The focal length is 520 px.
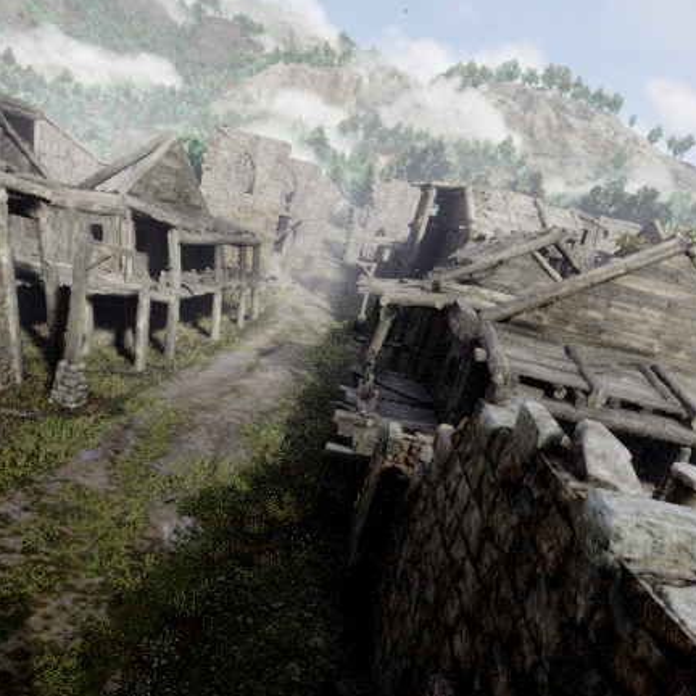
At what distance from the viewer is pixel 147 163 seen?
22.1 meters

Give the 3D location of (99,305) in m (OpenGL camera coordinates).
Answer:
(-10.14, 1.70, -21.33)

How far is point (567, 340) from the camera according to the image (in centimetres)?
1341

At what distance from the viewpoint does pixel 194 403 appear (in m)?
16.6

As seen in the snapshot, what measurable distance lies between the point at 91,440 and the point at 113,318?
408 inches

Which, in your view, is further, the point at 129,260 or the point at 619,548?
the point at 129,260

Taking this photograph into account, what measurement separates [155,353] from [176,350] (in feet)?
4.47

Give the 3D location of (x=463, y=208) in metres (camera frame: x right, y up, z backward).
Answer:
(7.39, 8.81, -33.23)

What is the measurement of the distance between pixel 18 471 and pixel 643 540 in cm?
1178

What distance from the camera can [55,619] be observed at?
7.43 metres

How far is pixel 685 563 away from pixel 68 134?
48731 mm

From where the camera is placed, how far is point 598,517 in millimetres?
2805

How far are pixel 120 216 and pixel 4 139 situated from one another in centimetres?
2676

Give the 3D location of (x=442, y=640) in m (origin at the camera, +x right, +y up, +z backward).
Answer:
(0.94, -2.91, -4.97)

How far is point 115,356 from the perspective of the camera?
64.6 ft

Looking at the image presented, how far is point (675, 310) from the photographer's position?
42.8 feet

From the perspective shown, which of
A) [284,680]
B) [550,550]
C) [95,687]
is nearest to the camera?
[550,550]

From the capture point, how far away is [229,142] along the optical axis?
39123 mm

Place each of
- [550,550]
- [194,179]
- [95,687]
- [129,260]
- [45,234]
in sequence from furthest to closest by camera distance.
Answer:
[194,179] → [129,260] → [45,234] → [95,687] → [550,550]

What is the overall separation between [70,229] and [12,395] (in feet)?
31.0

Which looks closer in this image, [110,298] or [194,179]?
[110,298]

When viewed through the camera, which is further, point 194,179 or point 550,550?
point 194,179
